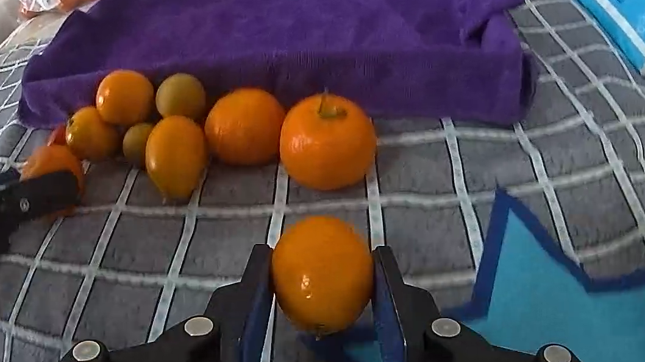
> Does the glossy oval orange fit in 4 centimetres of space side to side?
yes
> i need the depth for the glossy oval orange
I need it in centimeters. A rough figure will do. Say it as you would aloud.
ten centimetres
